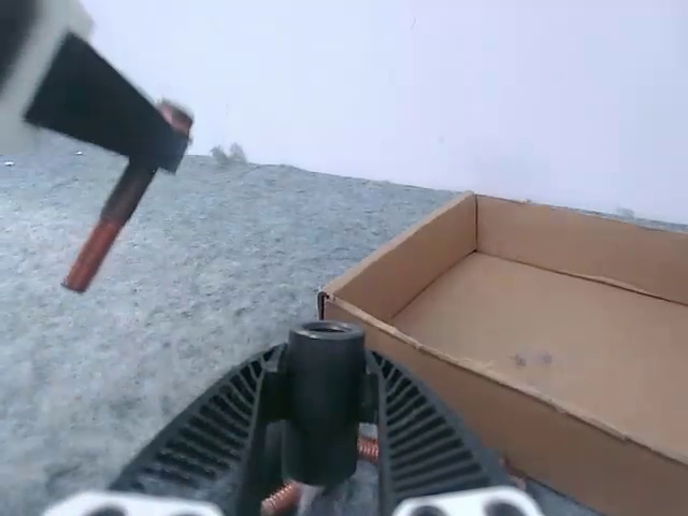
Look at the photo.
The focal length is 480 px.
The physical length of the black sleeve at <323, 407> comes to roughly 4 cm.
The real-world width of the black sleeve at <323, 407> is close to 2 cm.
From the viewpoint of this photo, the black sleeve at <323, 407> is 12 cm away.
